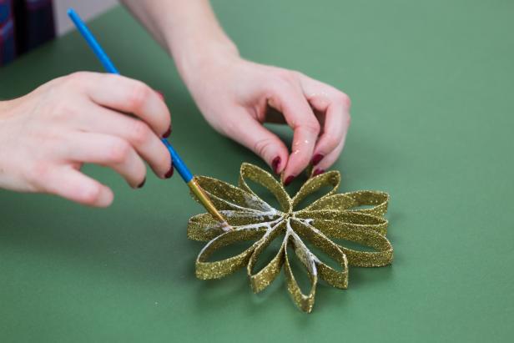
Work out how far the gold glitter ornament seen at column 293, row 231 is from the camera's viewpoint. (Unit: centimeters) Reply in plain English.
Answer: The gold glitter ornament seen at column 293, row 231 is at a depth of 64.0 centimeters.
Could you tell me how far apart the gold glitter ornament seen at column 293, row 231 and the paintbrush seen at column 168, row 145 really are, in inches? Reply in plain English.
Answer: The gold glitter ornament seen at column 293, row 231 and the paintbrush seen at column 168, row 145 sit about 3.9 inches from each other.
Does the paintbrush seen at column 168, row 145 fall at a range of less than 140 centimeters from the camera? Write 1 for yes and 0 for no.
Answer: 1
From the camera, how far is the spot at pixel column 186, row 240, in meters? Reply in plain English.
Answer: The spot at pixel column 186, row 240 lies at roughly 0.651 meters from the camera.
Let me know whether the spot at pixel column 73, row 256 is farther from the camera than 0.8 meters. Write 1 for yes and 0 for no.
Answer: 0
